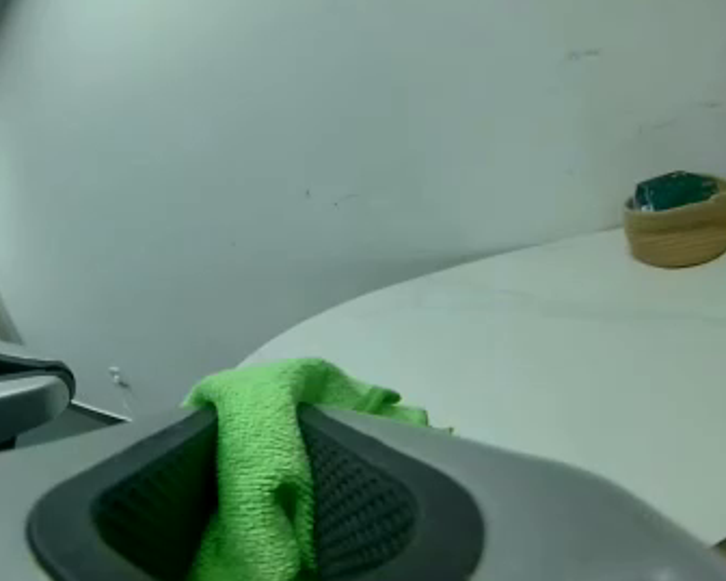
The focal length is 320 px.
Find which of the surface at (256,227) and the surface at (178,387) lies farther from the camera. The surface at (178,387).
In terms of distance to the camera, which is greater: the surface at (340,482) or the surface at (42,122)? The surface at (42,122).
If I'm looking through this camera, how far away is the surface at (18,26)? 20.5 in.
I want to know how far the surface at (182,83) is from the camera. 23.5 in.
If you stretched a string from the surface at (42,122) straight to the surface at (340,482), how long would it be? 58.0 in.
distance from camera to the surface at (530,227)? 24.9 in.
